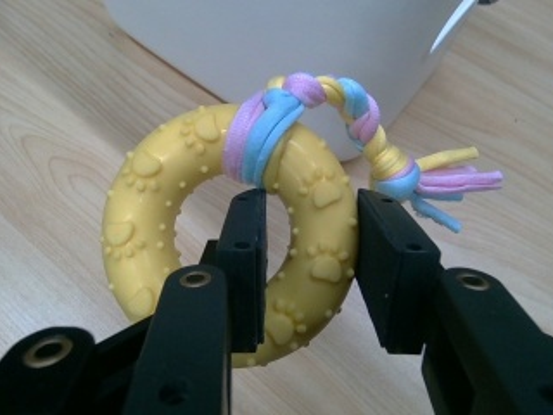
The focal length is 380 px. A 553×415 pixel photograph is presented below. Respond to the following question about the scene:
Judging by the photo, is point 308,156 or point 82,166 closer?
point 308,156

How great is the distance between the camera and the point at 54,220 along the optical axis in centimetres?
24.2

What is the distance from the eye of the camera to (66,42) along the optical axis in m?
0.308

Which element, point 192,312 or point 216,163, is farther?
point 216,163

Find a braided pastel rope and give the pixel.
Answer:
[308,89]

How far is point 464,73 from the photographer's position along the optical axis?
0.309 m

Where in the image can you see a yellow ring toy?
(151,236)

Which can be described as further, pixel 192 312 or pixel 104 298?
pixel 104 298

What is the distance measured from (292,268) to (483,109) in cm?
27.1

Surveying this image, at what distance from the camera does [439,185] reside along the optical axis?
13.0 cm

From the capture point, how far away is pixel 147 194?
0.320 feet

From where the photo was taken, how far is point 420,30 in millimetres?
157

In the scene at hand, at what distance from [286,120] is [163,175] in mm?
35

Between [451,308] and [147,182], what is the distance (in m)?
0.076

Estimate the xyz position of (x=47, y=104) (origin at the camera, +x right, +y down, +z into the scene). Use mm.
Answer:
(-171, -77, 281)

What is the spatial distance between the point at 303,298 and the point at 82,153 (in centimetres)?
23.1

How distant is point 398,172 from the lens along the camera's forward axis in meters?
0.117

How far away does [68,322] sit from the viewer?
21.6 centimetres

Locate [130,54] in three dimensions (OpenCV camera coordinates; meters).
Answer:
(-0.118, -0.124, 0.304)
